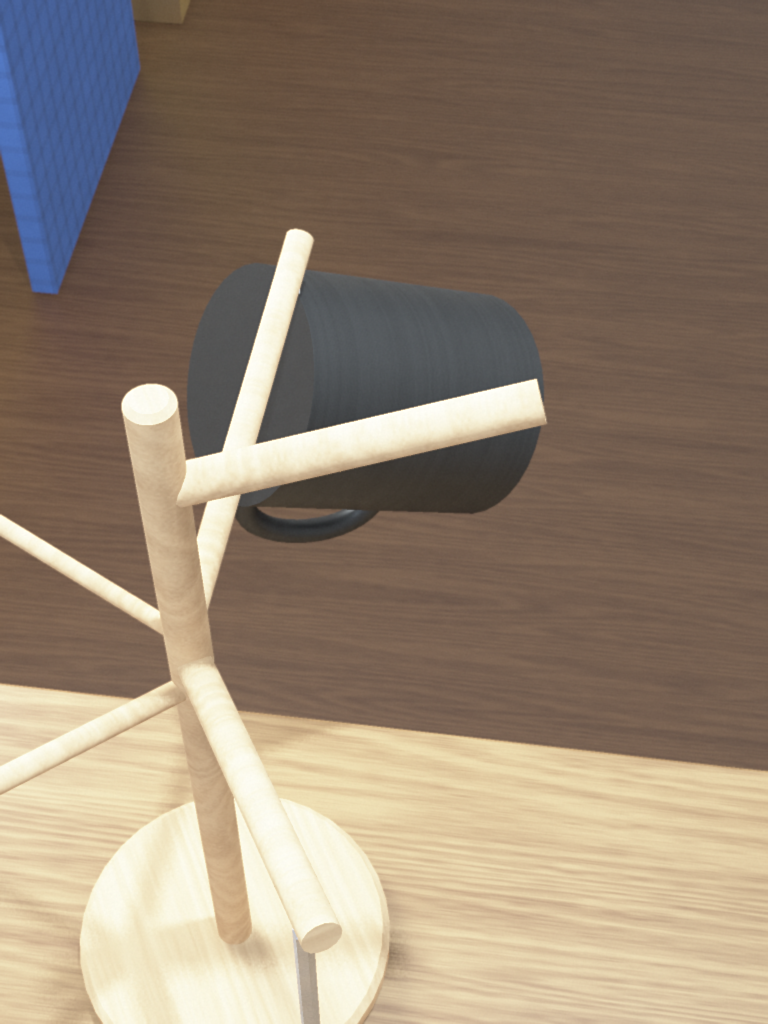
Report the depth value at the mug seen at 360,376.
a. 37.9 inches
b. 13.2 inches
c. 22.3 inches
c

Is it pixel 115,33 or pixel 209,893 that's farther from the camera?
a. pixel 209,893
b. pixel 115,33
b

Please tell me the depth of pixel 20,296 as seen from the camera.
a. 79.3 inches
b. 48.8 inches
a

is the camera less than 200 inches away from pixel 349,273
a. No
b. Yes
b

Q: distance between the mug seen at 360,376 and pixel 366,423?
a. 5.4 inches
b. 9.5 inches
a

